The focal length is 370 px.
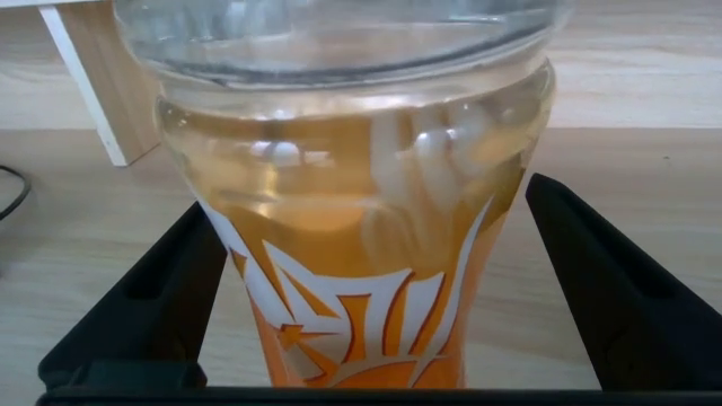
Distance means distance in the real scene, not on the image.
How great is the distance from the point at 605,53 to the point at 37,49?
0.610m

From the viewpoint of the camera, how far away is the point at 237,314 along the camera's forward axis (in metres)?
0.213

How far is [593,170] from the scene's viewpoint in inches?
12.85

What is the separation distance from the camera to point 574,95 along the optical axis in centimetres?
39.2

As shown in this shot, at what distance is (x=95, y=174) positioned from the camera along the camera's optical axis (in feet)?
1.224

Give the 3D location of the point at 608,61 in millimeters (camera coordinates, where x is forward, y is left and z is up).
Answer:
(370, -250, 144)

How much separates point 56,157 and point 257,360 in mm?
392

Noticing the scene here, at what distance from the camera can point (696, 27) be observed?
339mm

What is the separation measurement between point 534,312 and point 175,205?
275 millimetres

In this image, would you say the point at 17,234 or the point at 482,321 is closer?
the point at 482,321

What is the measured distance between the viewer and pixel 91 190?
346 mm

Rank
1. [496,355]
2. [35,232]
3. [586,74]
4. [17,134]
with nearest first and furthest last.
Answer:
1. [496,355]
2. [35,232]
3. [586,74]
4. [17,134]

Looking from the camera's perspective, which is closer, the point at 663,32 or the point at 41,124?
the point at 663,32

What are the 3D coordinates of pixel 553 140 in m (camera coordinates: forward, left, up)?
(0.373, -0.196, 0.064)

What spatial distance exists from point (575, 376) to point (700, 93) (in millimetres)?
359

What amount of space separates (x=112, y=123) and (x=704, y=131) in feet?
1.896

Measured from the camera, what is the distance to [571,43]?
0.367 metres

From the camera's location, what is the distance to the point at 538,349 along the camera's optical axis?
0.616 ft

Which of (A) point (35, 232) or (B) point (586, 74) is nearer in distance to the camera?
(A) point (35, 232)

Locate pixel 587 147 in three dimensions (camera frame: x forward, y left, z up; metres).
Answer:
(0.357, -0.221, 0.055)

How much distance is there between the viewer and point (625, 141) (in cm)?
35.7

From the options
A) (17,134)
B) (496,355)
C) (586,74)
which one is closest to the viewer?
(496,355)

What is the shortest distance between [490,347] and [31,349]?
0.251 metres
